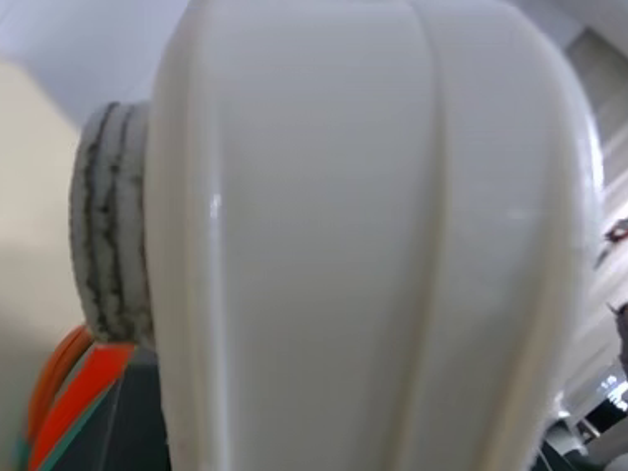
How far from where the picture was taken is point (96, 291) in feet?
0.20

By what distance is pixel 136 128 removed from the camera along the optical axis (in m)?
0.06

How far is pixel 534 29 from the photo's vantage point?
70 millimetres

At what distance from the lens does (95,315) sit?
0.198ft
